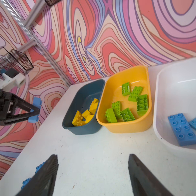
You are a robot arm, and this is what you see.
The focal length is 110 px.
fingertip distance (the white plastic tub at 195,68) - 377 millimetres.
